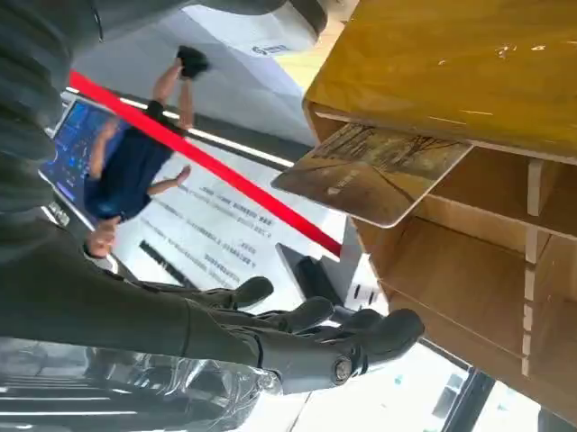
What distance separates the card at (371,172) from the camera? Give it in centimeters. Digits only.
12.7
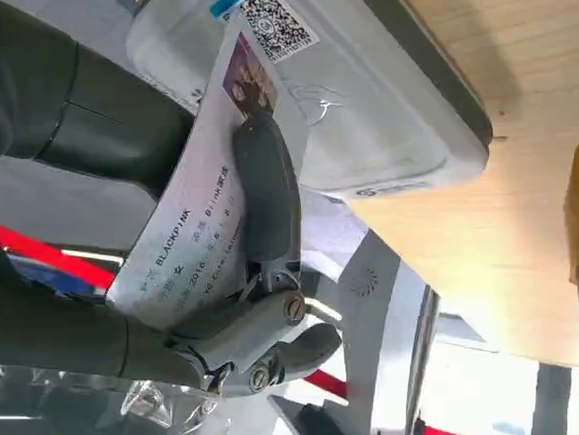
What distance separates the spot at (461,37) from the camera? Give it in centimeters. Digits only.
13.9
